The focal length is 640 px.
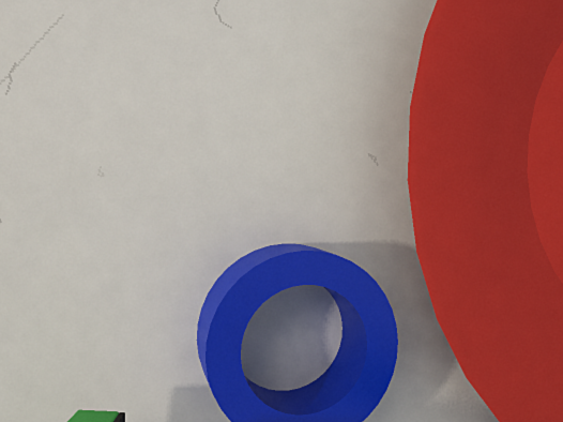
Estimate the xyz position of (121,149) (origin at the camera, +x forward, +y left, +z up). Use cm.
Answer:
(16.1, 4.0, 1.5)

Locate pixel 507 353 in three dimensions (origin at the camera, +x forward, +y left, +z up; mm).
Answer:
(172, -62, -39)

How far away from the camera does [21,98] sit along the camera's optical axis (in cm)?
15.5

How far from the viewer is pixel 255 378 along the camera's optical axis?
0.562 feet

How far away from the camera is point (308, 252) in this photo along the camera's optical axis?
154 millimetres

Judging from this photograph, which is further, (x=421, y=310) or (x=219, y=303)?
(x=421, y=310)

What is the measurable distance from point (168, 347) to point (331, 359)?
4.5cm

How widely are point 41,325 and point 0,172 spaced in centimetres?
3.8

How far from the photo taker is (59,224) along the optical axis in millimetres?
158

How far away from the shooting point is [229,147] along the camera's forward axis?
16.7cm

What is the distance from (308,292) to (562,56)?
0.102 metres

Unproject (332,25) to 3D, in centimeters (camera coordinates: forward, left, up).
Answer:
(17.3, -1.4, 5.0)

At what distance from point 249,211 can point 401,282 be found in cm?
4.9

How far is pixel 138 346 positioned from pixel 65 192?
0.141ft

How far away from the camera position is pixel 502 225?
0.580 feet

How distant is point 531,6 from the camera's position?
0.574 ft

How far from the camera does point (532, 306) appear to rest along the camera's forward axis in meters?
0.180

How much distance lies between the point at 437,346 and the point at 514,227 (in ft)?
0.134

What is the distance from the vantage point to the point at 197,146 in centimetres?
16.5
